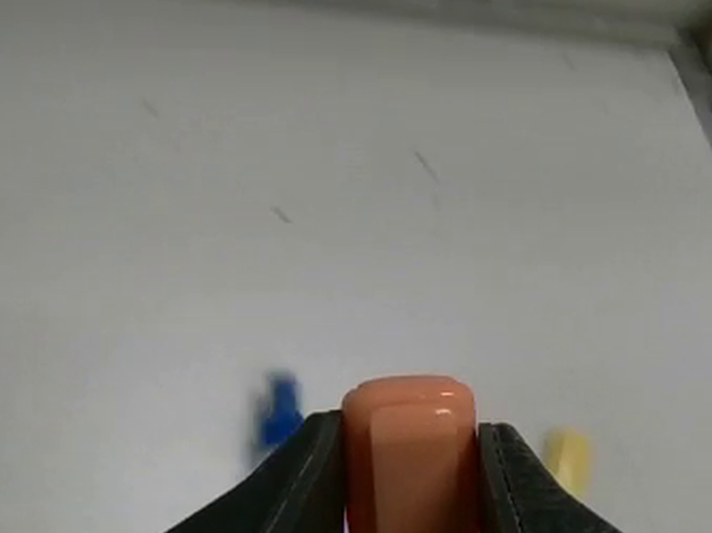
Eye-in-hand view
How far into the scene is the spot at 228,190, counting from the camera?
47.2 cm
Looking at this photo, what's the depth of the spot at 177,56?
51.0 cm
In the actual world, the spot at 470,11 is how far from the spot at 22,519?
45.7 cm
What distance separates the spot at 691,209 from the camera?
59.7 cm
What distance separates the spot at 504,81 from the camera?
59.6 cm
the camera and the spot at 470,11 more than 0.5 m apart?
yes
